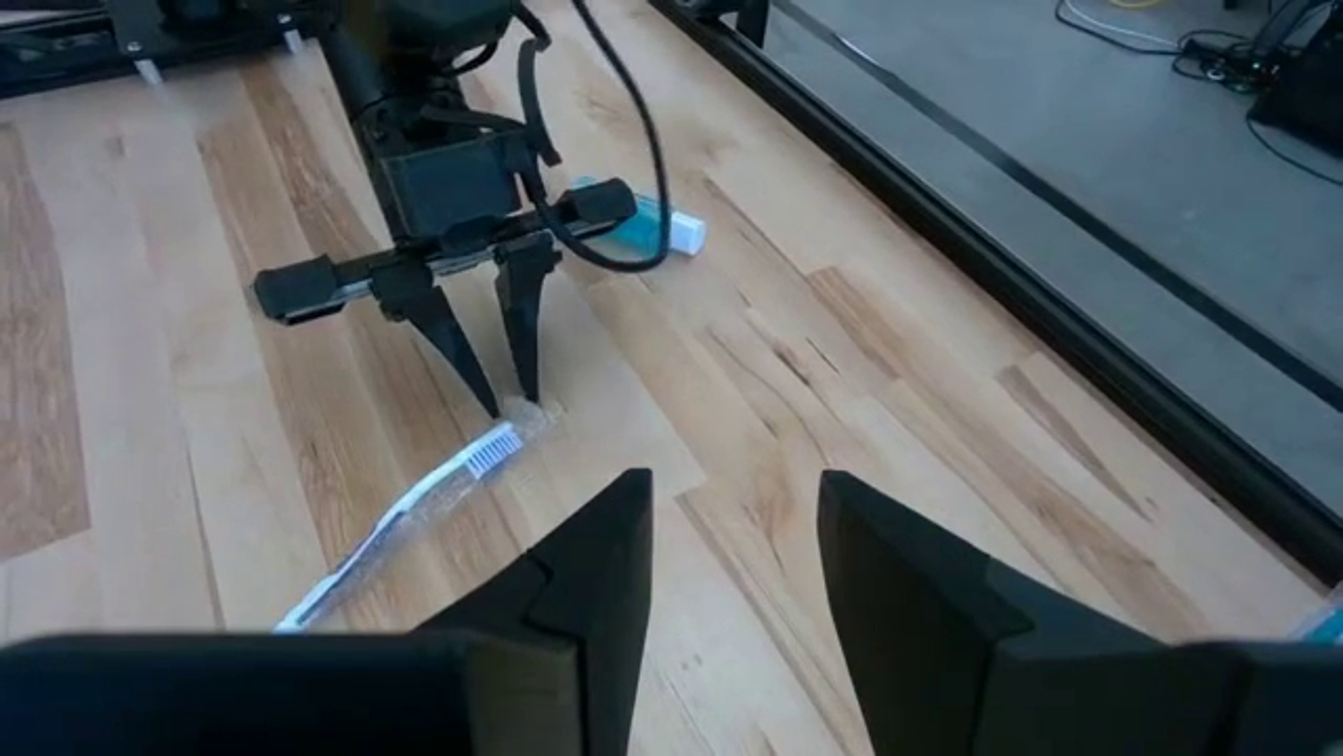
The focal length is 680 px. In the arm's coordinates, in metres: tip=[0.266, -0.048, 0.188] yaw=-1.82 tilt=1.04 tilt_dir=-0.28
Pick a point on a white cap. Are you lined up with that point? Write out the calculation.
White cap: pixel (687, 227)
Going straight down, the gripper lands at: (677, 751)
Error right in the picture ~ 0.007 m
Error up in the picture ~ 0.286 m
Picture right, in the arm's axes = (cos(yaw), sin(yaw)) = (cos(-1.82), sin(-1.82)) = (-0.247, -0.969)
Picture up, in the arm's axes = (-sin(yaw), cos(yaw)) = (0.969, -0.247)
Move = error right * picture right + error up * picture up = 0.007 * (-0.247, -0.969) + 0.286 * (0.969, -0.247) = (0.275, -0.077) m
Target = tip + move = (0.266, -0.048) + (0.275, -0.077) = (0.541, -0.125) m
Distance to move = sqrt(0.275**2 + (-0.077)**2) = 0.286 m
Lined up (within 0.02 m)? 0.286 >= 0.02, so no
